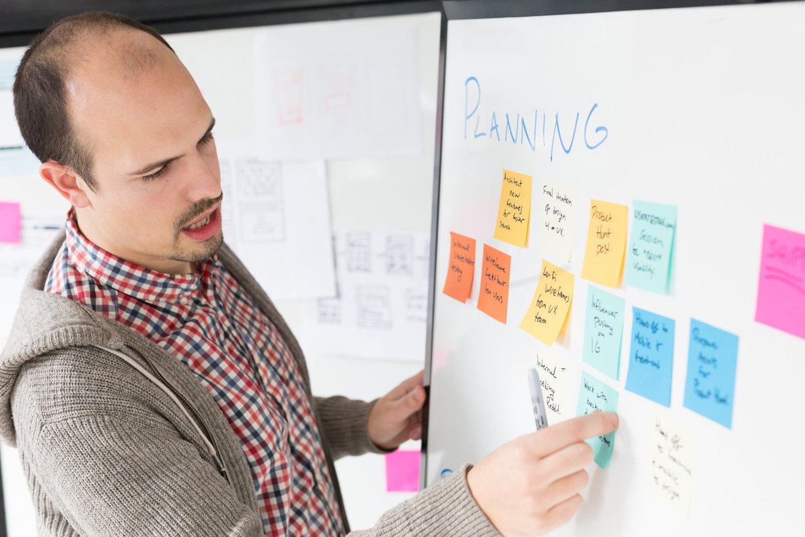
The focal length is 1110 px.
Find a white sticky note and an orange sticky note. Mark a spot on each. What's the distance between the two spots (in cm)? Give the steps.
White sticky note: at (671, 463), depth ≈ 89.7 cm
Orange sticky note: at (605, 243), depth ≈ 95.2 cm
Gap across the image ≈ 18.5 cm
Depth gap = 95.2 - 89.7 = 5.5 cm
Distance = √(gap across the image² + depth gap²) = √(18.5² + 5.5²) = 19.3 cm
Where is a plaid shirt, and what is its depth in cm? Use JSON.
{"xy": [221, 368], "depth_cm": 117.6}
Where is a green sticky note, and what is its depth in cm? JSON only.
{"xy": [603, 332], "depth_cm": 97.1}
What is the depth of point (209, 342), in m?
1.18
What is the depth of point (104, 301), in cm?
113.0
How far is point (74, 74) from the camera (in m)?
1.08
